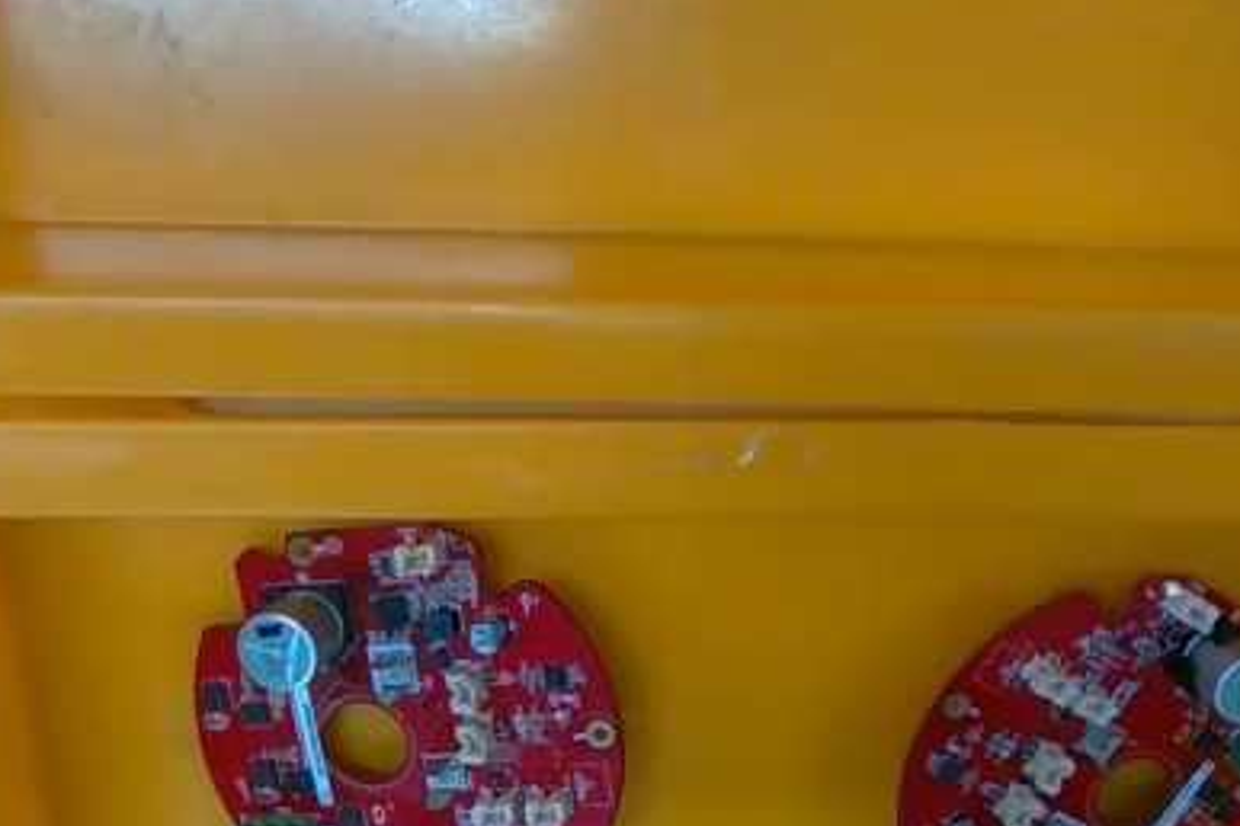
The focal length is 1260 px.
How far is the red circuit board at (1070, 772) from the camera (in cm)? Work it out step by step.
Actual size ≈ 7.5 cm
Edge pixels: (899, 815), (1234, 731)
Size in pixels = √((1234 − 899)² + (815 − 731)²) = 345 px
Depth = focal length × actual size / size in pixels = 1260 × 7.5 / 345 = 27.4 cm
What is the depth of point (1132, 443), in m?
0.188
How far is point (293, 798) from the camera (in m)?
0.268
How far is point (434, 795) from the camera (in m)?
0.260
